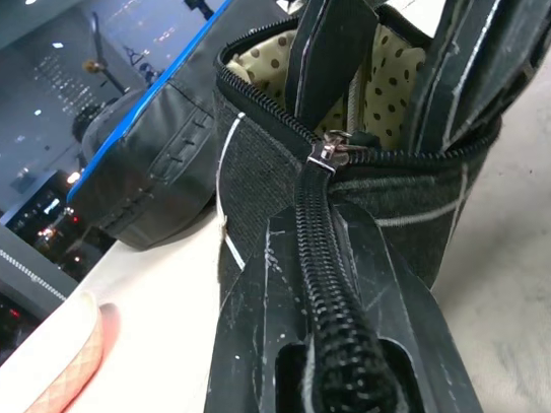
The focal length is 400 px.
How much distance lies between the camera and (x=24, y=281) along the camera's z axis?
75.5 centimetres

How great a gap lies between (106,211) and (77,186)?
39 mm

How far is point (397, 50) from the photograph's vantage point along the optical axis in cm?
13.4

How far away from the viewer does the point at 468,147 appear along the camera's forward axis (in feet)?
0.309

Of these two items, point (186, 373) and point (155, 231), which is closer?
point (186, 373)

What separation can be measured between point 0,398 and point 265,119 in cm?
38.4

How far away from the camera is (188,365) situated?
242 mm

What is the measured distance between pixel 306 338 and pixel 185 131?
34.6 cm

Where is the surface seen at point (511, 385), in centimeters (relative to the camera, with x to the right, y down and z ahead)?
(7.0, 5.3, 11.8)

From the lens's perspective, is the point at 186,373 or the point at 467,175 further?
the point at 186,373

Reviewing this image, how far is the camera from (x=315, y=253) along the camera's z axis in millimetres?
66

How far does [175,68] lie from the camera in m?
0.403

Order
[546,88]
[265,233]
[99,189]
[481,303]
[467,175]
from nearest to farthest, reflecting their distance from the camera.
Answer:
[265,233]
[467,175]
[481,303]
[546,88]
[99,189]

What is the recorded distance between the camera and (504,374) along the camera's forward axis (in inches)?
4.78

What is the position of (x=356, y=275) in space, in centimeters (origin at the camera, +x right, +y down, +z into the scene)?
(1.3, 1.1, 6.6)

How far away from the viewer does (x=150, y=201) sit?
1.294ft

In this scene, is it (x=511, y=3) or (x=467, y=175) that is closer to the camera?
(x=511, y=3)

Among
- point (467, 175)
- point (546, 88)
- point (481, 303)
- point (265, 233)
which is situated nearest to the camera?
point (265, 233)

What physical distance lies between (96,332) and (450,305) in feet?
0.908

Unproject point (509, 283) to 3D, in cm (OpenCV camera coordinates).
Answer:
(8.3, 2.8, 14.2)

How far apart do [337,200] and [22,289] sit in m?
0.849

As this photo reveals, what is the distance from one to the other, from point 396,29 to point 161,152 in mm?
274

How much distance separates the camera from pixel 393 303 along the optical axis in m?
0.063
